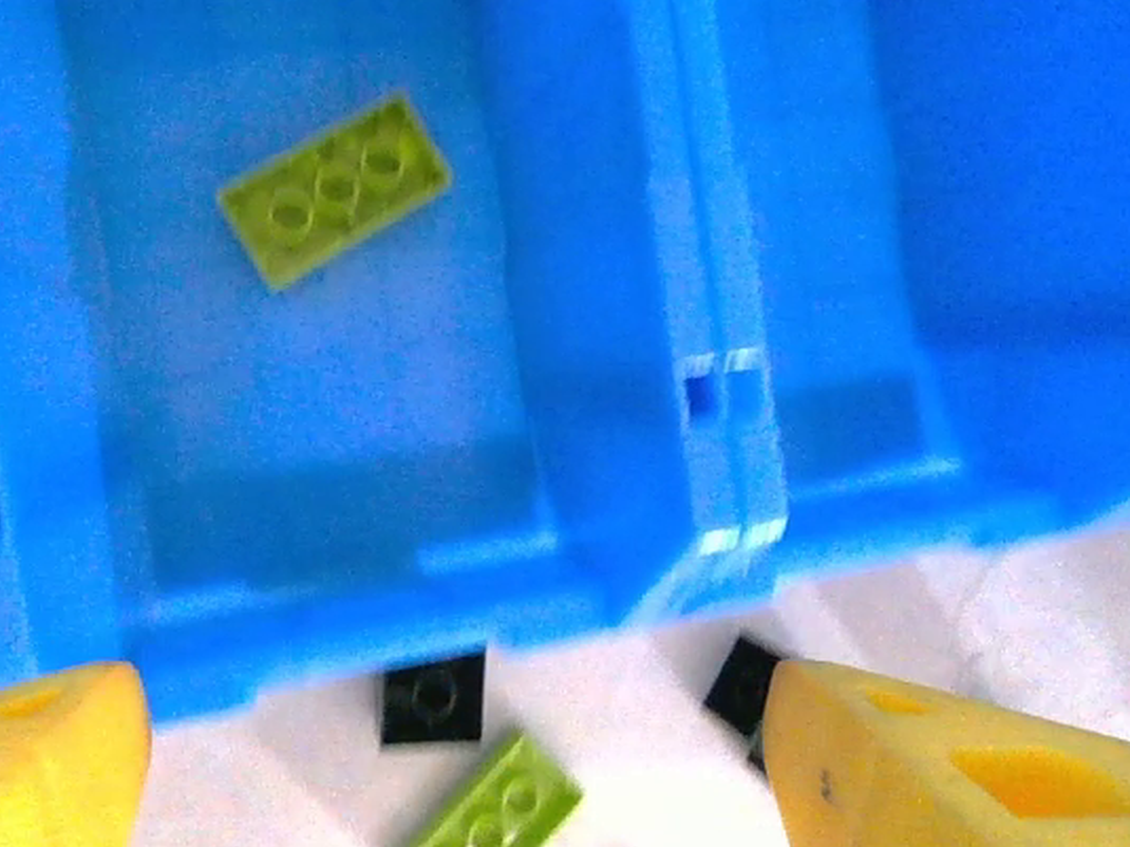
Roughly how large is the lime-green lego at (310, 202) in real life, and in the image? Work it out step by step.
Actual size ≈ 6.4 cm
Edges: (243, 243), (426, 134)
Size in the image = √((426 - 243)² + (243 - 134)²) = 213 px
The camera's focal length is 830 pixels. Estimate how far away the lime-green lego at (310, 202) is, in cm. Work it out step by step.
Depth = focal length · actual size / size in the image = 830 · 6.4 / 213 = 24.9 cm
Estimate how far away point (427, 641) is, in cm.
22.0
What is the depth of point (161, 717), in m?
0.207
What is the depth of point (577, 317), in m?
0.221
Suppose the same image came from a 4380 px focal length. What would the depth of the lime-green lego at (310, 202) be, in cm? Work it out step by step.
Depth = focal length · actual size / size in the image = 4380 · 6.4 / 213 = 131.6 cm
